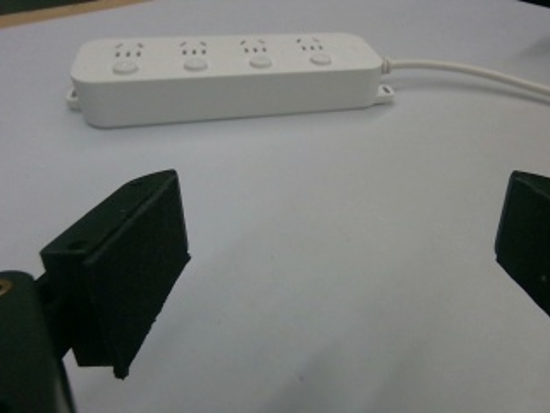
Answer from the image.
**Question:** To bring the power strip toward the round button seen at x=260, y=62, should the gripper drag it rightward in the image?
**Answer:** Yes

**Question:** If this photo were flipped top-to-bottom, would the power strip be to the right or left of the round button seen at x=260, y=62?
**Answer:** Left

